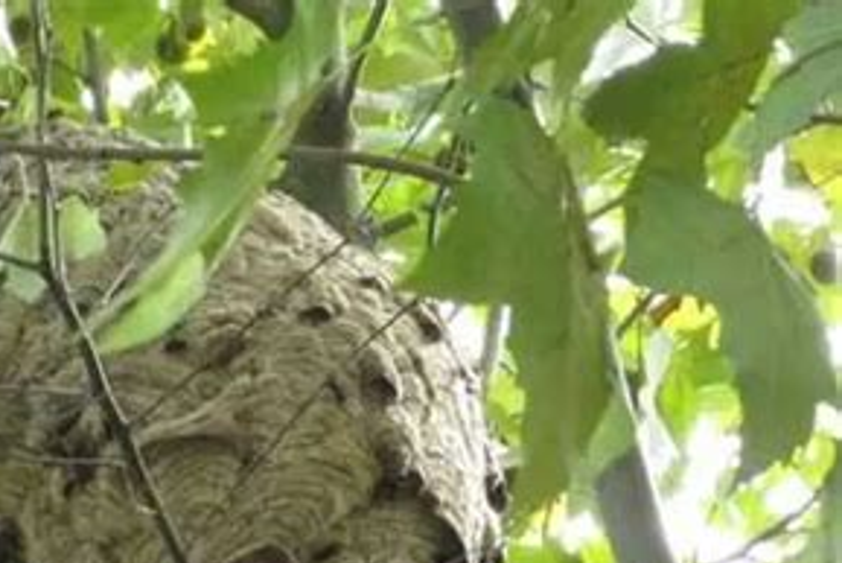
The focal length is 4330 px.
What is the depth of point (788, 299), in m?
2.151
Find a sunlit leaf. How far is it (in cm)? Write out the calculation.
Position in the image: (537, 287)
Opposite edges: (490, 100), (566, 482)
Span in the image = sqrt((566 - 490)^2 + (482 - 100)^2) = 389 px
Actual span: about 19.1 cm
Depth = focal length * actual span / span in the image = 4330 * 19.1 / 389 = 212.6 cm
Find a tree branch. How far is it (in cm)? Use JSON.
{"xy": [112, 153], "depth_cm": 308.5}
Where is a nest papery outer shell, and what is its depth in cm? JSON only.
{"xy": [237, 465], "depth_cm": 344.8}
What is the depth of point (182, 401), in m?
3.491
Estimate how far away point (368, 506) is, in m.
3.448
